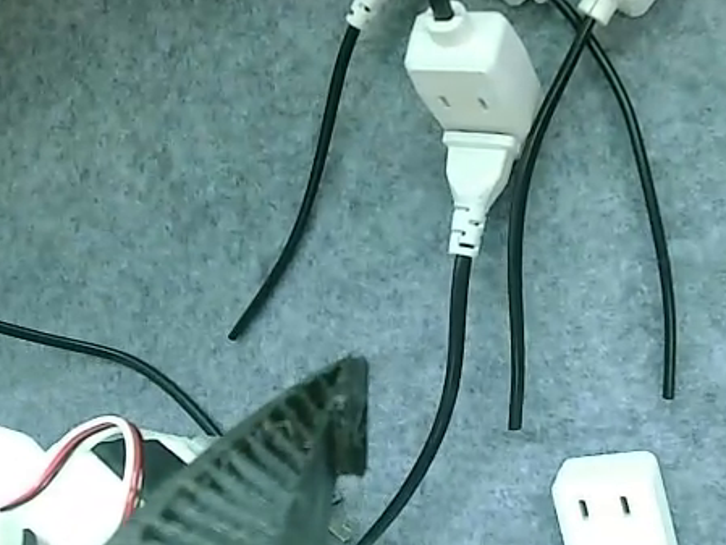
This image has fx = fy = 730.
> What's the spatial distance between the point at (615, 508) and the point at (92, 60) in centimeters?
About 27.2 centimeters
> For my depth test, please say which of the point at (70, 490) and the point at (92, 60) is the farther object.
The point at (92, 60)
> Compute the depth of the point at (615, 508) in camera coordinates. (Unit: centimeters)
About 20.8 centimeters
